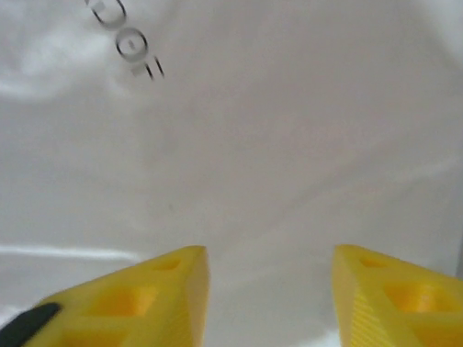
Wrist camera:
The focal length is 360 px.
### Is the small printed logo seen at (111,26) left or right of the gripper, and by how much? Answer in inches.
Estimate: 3.1 in to the left.

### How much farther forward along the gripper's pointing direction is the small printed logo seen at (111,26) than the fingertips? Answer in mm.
115 mm ahead.

